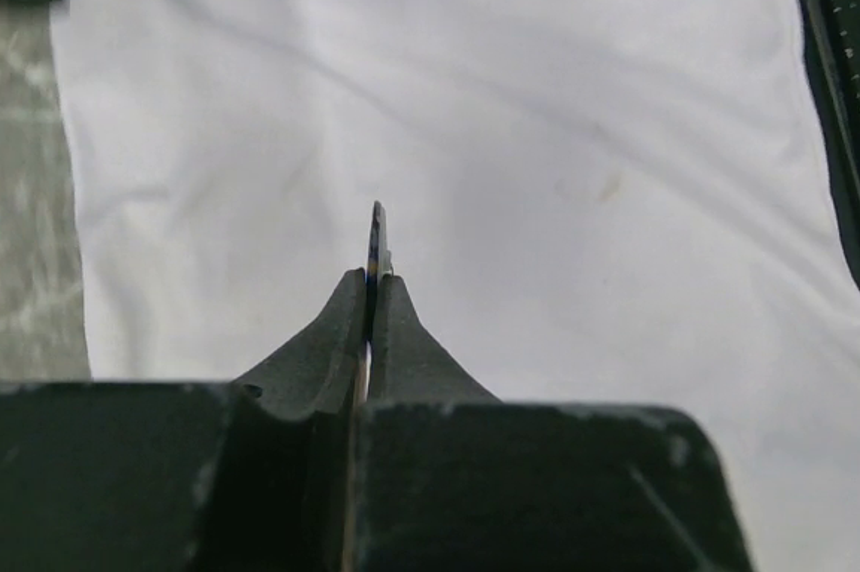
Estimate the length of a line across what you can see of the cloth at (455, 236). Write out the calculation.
True size ≈ 41.8 cm
Edges: (84, 279), (828, 193)
Apparent size = √((828 - 84)² + (279 - 193)²) = 749 px
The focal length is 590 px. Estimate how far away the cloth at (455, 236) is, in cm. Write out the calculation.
Depth = focal length · true size / apparent size = 590 · 41.8 / 749 = 32.9 cm
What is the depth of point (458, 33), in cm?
33.3
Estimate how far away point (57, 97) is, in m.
0.37
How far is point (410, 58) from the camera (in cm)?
33.6
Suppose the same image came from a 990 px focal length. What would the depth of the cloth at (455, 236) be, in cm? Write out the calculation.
Depth = focal length · true size / apparent size = 990 · 41.8 / 749 = 55.2 cm
